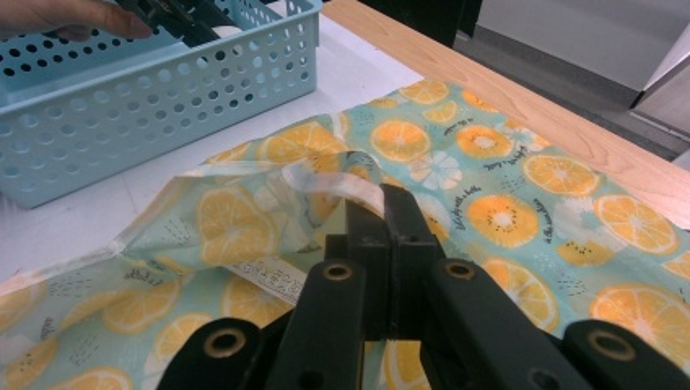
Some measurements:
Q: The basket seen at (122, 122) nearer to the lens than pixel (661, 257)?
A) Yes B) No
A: B)
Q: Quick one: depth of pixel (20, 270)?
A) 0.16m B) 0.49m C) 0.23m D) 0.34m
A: C)
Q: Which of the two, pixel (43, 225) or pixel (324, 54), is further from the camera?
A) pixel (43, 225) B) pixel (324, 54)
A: B)
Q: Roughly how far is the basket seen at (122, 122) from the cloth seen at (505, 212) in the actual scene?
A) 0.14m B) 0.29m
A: B)
